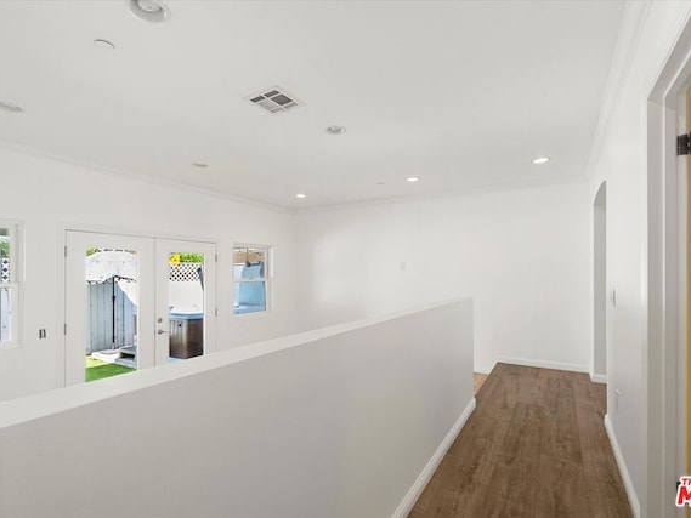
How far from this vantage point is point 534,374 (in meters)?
4.50

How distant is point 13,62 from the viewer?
205 cm

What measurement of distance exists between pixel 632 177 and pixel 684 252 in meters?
0.61

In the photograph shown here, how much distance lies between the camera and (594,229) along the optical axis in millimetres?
4238

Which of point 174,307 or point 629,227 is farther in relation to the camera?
point 174,307

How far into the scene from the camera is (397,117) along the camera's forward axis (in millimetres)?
2784

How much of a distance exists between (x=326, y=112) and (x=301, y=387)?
2071 mm

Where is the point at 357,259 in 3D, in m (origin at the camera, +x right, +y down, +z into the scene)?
(0.21, 0.00, 6.23)

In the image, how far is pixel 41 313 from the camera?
349cm

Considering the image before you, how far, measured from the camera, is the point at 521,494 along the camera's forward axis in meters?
2.23

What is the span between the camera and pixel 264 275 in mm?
6280

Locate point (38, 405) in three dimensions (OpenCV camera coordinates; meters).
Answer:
(-0.60, 0.29, 0.71)

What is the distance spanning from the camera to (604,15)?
5.57 feet

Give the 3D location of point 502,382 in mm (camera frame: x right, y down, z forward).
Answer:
(1832, 1448, 4247)

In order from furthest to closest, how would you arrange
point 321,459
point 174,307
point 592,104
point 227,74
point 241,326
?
point 241,326
point 174,307
point 592,104
point 227,74
point 321,459

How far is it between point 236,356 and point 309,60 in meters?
1.70

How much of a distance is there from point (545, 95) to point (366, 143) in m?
1.48

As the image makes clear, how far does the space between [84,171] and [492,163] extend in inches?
172

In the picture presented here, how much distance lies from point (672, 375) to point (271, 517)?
66.2 inches

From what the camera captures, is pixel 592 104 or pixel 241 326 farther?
pixel 241 326

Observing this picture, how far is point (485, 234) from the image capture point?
5.17m

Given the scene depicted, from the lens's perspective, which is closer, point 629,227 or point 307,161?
point 629,227

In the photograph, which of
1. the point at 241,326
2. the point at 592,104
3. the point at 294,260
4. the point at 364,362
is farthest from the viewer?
the point at 294,260
